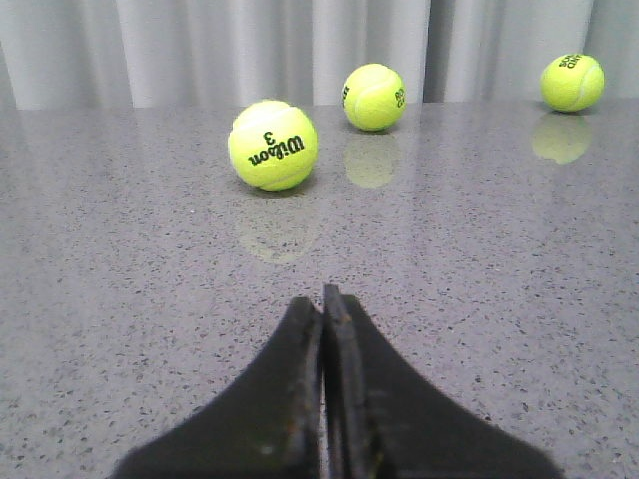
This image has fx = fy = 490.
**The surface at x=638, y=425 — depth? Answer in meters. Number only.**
0.19

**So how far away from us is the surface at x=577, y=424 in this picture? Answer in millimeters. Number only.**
189

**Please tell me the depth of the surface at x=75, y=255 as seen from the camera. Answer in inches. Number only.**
12

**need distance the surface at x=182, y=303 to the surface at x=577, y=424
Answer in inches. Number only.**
7

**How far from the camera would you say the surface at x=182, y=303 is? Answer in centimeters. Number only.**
26

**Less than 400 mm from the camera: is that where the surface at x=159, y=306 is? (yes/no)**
yes

